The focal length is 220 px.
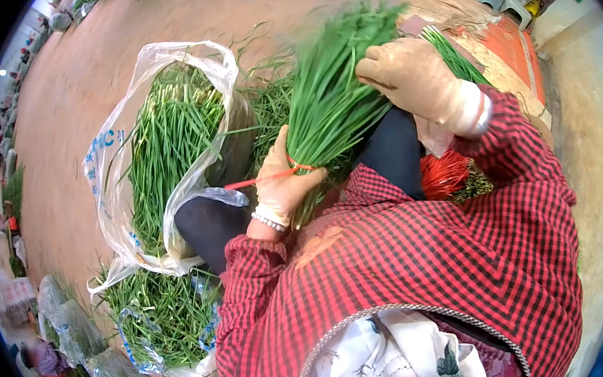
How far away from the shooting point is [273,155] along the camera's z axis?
14.31 inches

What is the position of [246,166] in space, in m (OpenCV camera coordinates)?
(-0.179, -0.070, 0.709)

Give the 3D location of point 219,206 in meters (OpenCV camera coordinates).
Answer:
(-0.175, 0.036, 0.450)

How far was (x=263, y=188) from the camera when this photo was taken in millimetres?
363

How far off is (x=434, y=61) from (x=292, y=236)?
0.37 m

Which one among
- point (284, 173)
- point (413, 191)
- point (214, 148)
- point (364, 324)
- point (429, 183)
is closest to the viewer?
point (364, 324)

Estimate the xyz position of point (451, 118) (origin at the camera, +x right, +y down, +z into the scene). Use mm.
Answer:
(154, -75, 186)

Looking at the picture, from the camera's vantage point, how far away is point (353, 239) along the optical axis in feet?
0.83

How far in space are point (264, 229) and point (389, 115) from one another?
0.29 meters

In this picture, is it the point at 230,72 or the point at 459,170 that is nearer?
the point at 230,72

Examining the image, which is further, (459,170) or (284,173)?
(459,170)

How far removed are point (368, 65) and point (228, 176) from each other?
1.590ft

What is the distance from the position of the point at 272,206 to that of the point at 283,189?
0.03 m

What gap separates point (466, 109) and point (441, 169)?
642 mm

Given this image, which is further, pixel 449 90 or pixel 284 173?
pixel 284 173

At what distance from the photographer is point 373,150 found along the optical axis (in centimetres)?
40.8

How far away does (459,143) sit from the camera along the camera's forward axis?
21.5cm

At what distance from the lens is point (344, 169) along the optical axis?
0.70m

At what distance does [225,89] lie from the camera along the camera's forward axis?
407 millimetres

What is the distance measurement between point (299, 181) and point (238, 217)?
0.21 meters

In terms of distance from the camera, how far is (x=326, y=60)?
30.3 centimetres

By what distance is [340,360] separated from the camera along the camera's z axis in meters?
0.15

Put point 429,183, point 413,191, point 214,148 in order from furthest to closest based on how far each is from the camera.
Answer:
point 429,183, point 214,148, point 413,191
